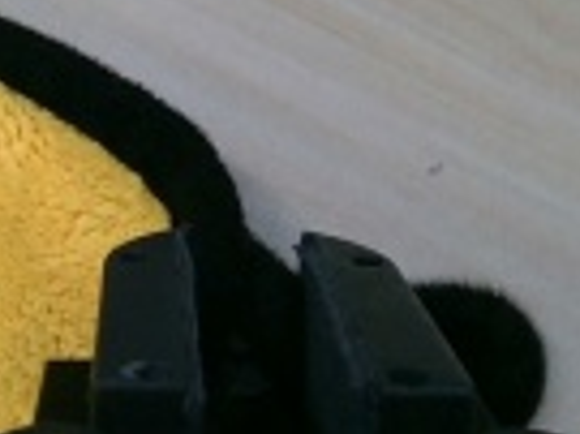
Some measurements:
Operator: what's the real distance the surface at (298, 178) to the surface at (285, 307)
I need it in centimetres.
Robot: About 3.6 cm
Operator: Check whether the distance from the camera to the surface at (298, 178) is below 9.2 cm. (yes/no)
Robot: No
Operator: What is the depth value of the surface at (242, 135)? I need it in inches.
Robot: About 5.4 in
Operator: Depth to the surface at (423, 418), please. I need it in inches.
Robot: About 2.9 in
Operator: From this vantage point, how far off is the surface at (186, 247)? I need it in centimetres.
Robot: About 9.5 cm
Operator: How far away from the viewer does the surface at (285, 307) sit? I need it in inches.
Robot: About 4.0 in
